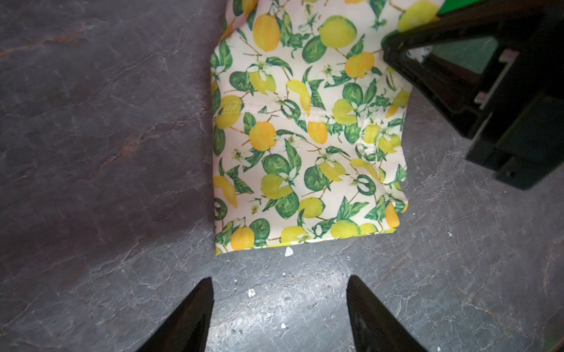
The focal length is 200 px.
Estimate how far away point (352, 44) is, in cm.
15.7
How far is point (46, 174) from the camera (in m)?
0.154
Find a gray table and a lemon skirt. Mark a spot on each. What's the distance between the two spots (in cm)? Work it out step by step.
Gray table: pixel (91, 152), depth ≈ 16.3 cm
Lemon skirt: pixel (305, 152), depth ≈ 16.8 cm
Offset in the image plane ≈ 17.6 cm
Depth offset = 16.8 − 16.3 = 0.5 cm
Distance = √(offset in the image plane² + depth offset²) = √(17.6² + 0.5²) = 17.6 cm
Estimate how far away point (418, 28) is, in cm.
13.3
